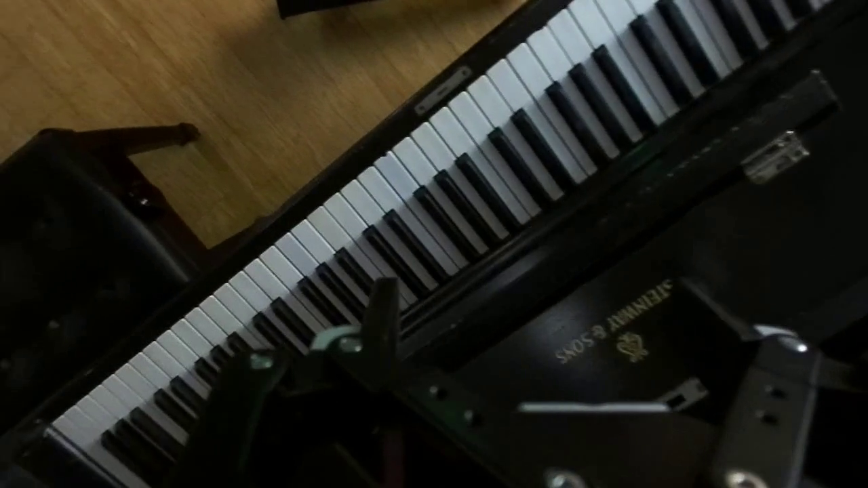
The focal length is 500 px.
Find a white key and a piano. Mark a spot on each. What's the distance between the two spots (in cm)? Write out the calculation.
White key: pixel (453, 129), depth ~ 49.9 cm
Piano: pixel (462, 204), depth ~ 51.9 cm
Gap in the image plane ~ 7.4 cm
Depth gap = 51.9 - 49.9 = 2.0 cm
Total distance = sqrt(gap in the image plane**2 + depth gap**2) = sqrt(7.4**2 + 2.0**2) = 7.7 cm
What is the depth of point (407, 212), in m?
0.52
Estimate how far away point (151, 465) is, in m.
0.62
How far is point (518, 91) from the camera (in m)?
0.49
